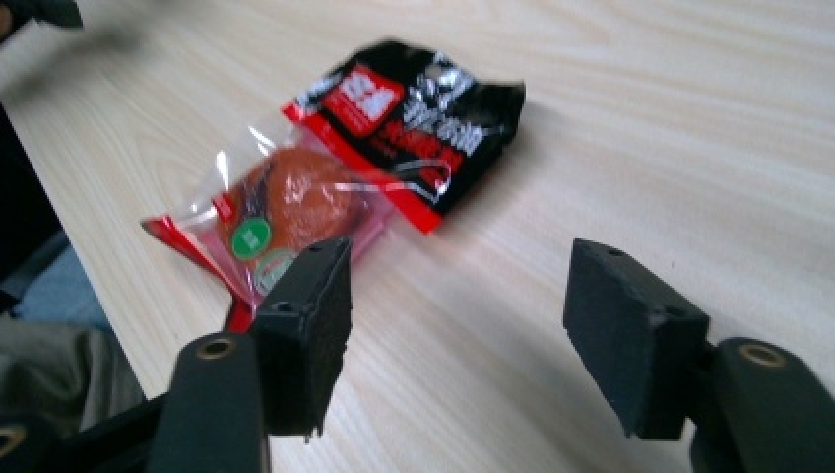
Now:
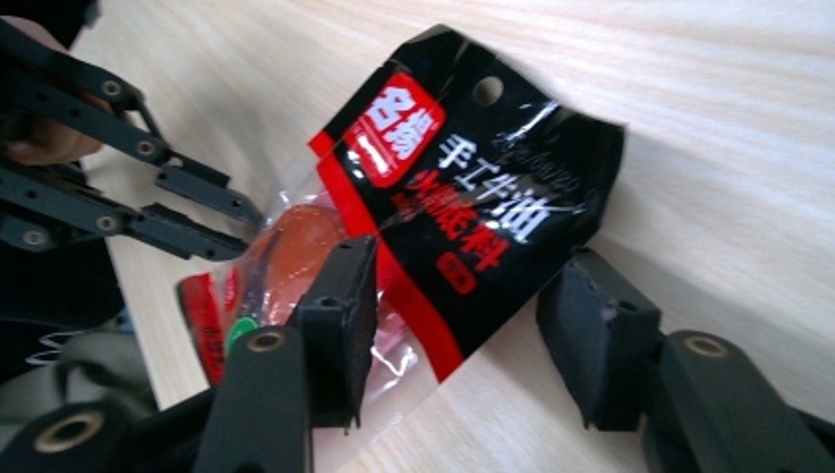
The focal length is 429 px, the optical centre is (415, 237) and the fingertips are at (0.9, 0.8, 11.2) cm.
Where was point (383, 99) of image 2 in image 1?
[350, 83]
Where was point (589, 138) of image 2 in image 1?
[502, 92]
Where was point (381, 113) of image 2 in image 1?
[351, 91]
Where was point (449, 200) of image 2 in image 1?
[417, 138]
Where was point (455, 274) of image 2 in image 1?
[432, 179]
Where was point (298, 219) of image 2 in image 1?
[287, 157]
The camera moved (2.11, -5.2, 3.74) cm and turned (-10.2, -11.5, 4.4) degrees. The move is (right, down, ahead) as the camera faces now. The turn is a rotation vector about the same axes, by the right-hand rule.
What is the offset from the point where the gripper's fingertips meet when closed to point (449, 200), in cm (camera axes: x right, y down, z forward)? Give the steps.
Match in image 1: (417, 138)
Lens distortion: small
Without the rotation = (417, 138) rotated by (10.2, 11.5, -4.4) degrees = (496, 47)
Disparity in y = 47 − 200 = -153 px
Pixels from centre = 47 − 237 = -190 px
Depth = (focal length × move down − pixels from centre × move ahead) ÷ disparity = (429 × (-5.2) − (-190) × 3.74) ÷ (-153) = (-2230.8 − (-710.6)) ÷ (-153) = -1520.2 ÷ (-153) = 9.9 cm
Right of the camera = (x − centre x) × depth ÷ focal length = (449 − 415) × 9.9 ÷ 429 = 0.8 cm
Down from the camera = (y − centre y) × depth ÷ focal length = (200 − 237) × 9.9 ÷ 429 = -0.9 cm
From the fingertips = (right, down, depth) − fingertips = (0.8, -0.9, 9.9) − (0.9, 0.8, 11.2) = (-0.1, -1.7, -1.3) cm
Between the fingers? no
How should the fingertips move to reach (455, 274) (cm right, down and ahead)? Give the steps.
Match in image 1: (432, 179)
Lens distortion: small
Without the rotation = (432, 179) rotated by (10.2, 11.5, -4.4) degrees = (515, 91)
Disparity in y = 91 − 274 = -183 px
Pixels from centre = 91 − 237 = -146 px
Depth = (focal length × move down − pixels from centre × move ahead) ÷ disparity = (429 × (-5.2) − (-146) × 3.74) ÷ (-183) = (-2230.8 − (-546.04)) ÷ (-183) = -1684.76 ÷ (-183) = 9.2 cm
Right of the camera = (x − centre x) × depth ÷ focal length = (455 − 415) × 9.2 ÷ 429 = 0.9 cm
Down from the camera = (y − centre y) × depth ÷ focal length = (274 − 237) × 9.2 ÷ 429 = 0.8 cm
From the fingertips = (right, down, depth) − fingertips = (0.9, 0.8, 9.2) − (0.9, 0.8, 11.2) = (0.0, 0.0, -2.0) cm
Between the fingers? yes
